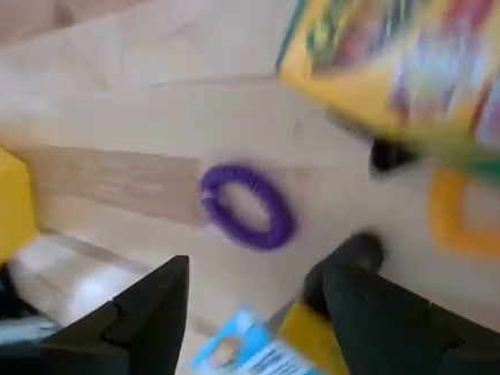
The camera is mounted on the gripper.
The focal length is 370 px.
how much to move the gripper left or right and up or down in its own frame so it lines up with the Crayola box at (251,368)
0.003m right and 0.081m down
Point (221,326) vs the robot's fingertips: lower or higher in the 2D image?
Lower
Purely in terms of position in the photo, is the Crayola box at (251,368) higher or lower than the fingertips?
Lower
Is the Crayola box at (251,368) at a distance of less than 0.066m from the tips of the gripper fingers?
No
